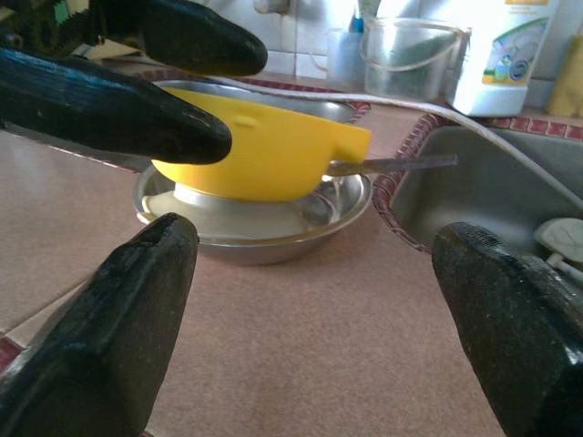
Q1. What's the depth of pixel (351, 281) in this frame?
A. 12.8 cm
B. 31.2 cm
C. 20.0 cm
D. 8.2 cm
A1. C

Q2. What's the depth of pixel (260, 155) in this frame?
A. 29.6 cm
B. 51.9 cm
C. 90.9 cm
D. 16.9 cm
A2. D

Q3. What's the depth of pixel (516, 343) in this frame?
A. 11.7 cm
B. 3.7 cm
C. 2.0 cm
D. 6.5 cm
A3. D

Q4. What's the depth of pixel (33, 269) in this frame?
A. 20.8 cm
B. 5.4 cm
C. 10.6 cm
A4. A

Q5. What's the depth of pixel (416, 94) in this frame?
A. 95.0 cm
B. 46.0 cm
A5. B

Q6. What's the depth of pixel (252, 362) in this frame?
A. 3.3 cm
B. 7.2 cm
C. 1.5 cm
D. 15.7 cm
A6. D

